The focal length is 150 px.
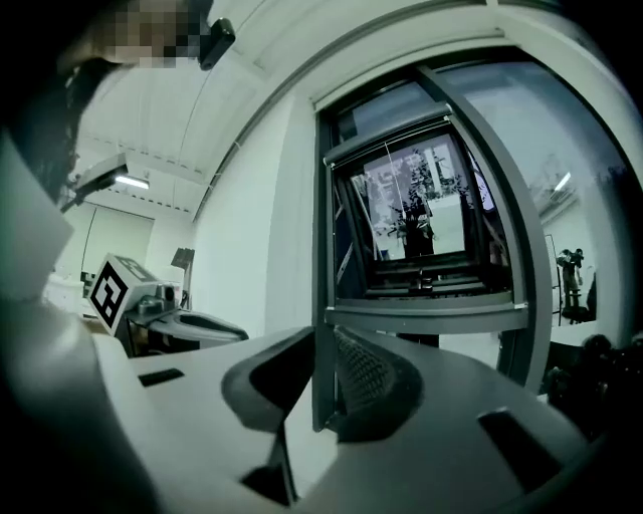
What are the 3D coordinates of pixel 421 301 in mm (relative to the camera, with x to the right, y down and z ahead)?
(311, 156, 425)

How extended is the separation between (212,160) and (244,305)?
213.5 cm

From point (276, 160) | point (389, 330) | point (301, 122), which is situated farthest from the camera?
point (301, 122)

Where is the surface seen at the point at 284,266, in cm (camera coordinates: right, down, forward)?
(-14.7, 5.1, 55.7)

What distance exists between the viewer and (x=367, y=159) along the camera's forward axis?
26.61 inches

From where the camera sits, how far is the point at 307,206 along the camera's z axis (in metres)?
0.712

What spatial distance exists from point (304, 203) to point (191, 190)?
284.0 cm

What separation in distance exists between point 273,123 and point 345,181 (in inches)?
25.56

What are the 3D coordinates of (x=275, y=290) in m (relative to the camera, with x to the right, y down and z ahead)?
(-0.169, 0.132, 0.510)

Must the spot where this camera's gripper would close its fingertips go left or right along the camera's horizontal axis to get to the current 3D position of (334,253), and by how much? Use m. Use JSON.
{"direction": "right", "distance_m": 0.052}

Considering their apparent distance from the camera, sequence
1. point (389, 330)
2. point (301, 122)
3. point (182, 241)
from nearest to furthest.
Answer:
point (389, 330), point (301, 122), point (182, 241)

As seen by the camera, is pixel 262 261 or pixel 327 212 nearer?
pixel 262 261

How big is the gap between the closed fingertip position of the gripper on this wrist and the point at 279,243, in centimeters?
48.0

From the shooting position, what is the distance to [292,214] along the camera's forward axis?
62.4cm

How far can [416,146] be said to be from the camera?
530mm

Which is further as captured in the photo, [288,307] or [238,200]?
[238,200]

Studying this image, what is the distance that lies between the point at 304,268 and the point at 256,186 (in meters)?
0.486

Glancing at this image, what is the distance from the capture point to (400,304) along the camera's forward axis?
0.468 meters

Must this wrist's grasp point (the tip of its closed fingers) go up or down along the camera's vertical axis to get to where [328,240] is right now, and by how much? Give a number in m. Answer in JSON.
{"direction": "up", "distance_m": 0.112}

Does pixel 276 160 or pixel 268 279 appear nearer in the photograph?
pixel 268 279

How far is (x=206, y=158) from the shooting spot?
1.612 metres

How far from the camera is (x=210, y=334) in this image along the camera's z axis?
0.401ft

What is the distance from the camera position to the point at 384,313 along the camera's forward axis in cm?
49.2

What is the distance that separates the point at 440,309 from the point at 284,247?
57.4cm

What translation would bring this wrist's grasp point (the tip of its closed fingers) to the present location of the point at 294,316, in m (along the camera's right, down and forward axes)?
(-0.106, 0.194, 0.451)

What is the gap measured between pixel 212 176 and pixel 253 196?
187.5 centimetres

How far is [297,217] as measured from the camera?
0.646 m
